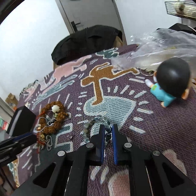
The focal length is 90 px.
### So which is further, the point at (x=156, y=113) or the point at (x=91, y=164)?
point at (x=156, y=113)

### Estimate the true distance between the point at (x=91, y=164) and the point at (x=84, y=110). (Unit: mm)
148

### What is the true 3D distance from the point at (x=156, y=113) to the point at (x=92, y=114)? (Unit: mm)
127

